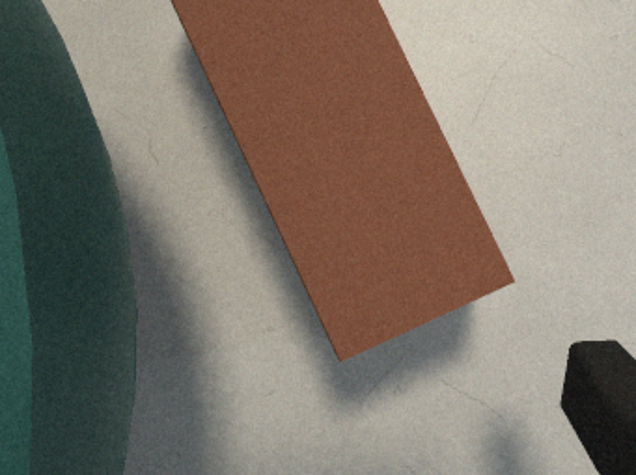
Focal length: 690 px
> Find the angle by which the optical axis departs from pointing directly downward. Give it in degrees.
6 degrees
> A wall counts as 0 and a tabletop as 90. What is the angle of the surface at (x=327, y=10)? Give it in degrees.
90 degrees
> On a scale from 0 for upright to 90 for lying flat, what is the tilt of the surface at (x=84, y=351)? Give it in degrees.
2 degrees
